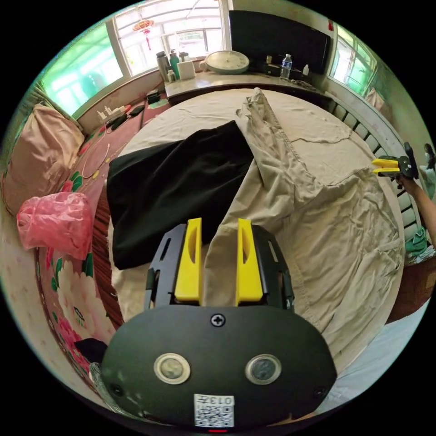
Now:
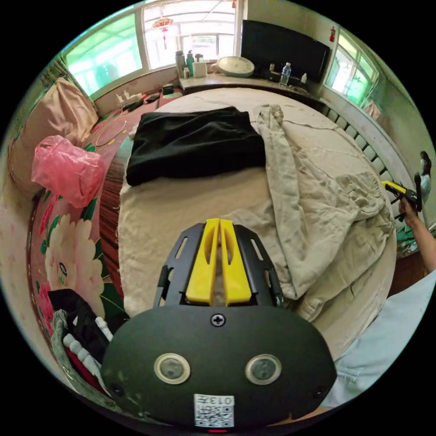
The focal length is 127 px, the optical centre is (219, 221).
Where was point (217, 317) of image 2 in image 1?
on the gripper
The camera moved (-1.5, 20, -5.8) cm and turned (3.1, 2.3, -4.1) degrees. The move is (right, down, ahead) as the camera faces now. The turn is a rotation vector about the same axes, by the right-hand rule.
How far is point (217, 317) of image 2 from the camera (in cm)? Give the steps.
Same point in image 1: it moves with the camera, so can't triangulate
Depth ≈ 4.8 cm
